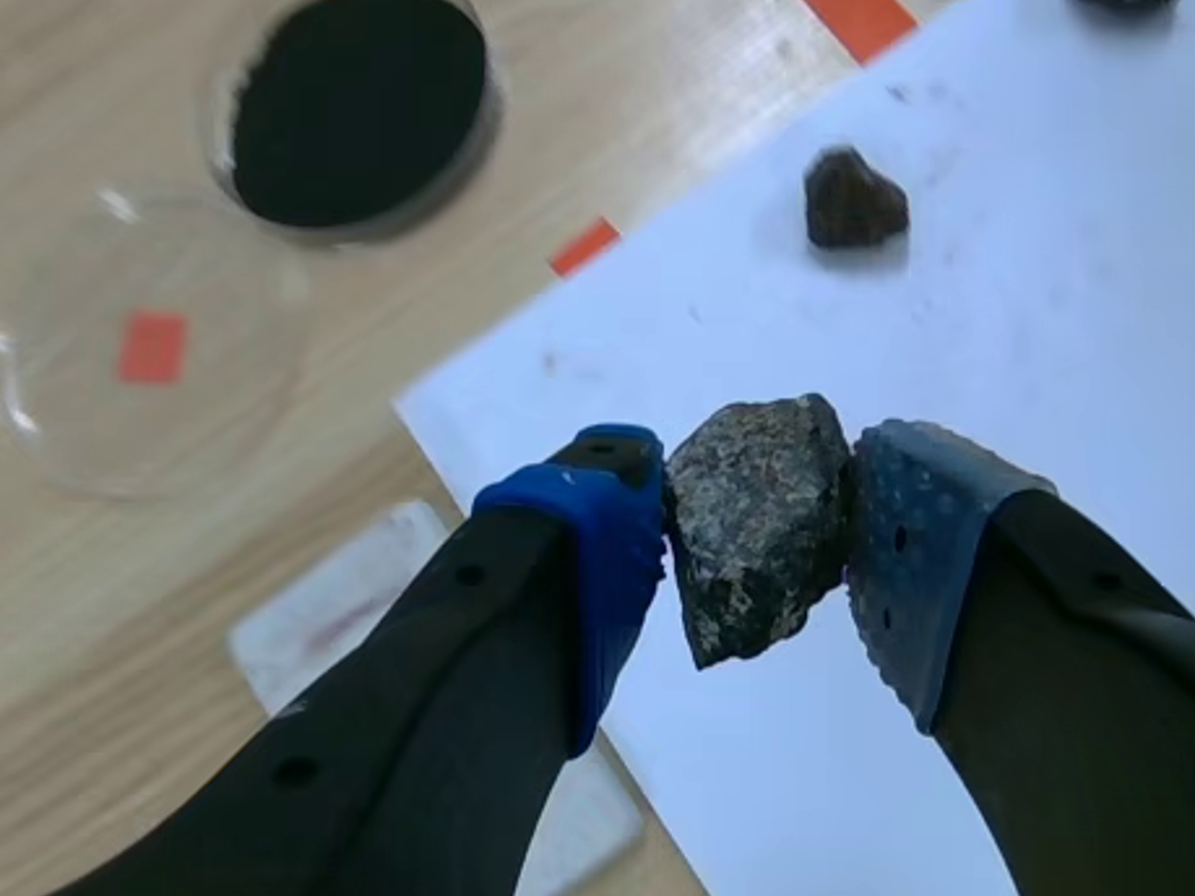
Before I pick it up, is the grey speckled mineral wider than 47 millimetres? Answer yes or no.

No

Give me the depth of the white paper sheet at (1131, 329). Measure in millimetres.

Approximately 257 millimetres

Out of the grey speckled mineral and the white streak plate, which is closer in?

The grey speckled mineral

